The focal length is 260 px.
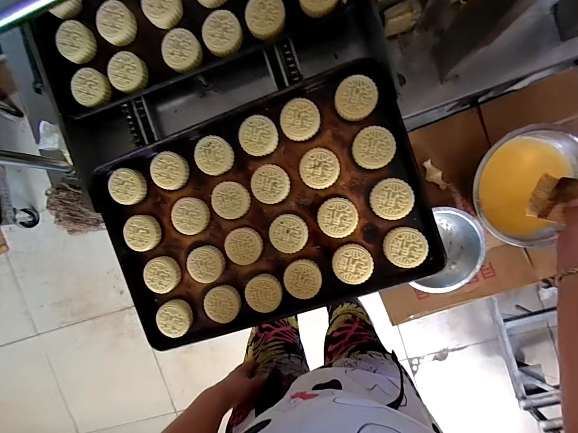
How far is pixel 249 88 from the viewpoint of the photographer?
1.796 ft

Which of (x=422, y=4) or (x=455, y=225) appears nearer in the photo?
(x=422, y=4)

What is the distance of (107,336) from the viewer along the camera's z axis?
138.1cm

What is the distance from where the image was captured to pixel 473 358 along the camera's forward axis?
121.8cm

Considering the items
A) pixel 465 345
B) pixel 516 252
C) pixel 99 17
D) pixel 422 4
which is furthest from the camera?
pixel 465 345

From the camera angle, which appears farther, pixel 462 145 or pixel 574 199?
pixel 462 145

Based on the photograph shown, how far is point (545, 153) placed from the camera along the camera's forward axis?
1.781 feet

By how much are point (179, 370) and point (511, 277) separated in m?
1.428

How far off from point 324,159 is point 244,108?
0.172 meters

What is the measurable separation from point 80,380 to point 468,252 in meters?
1.907

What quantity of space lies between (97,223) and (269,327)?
1.731 ft

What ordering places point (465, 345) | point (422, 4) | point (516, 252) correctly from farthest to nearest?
point (465, 345)
point (516, 252)
point (422, 4)

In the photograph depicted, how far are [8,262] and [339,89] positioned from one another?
6.472 ft

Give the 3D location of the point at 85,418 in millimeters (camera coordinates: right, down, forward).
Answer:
(-1144, 1138, 1484)

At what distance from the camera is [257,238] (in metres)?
0.509

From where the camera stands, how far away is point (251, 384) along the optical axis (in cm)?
56.5

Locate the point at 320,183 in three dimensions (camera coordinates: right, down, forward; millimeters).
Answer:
(57, -61, 478)

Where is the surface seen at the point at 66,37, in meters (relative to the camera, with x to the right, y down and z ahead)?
(-0.429, -0.346, 0.509)

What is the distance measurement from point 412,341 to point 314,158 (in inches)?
44.15

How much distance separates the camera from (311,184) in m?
0.483

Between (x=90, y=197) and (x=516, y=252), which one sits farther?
(x=516, y=252)

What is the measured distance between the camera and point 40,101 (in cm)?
57.8

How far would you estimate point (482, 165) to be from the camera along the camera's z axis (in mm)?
504
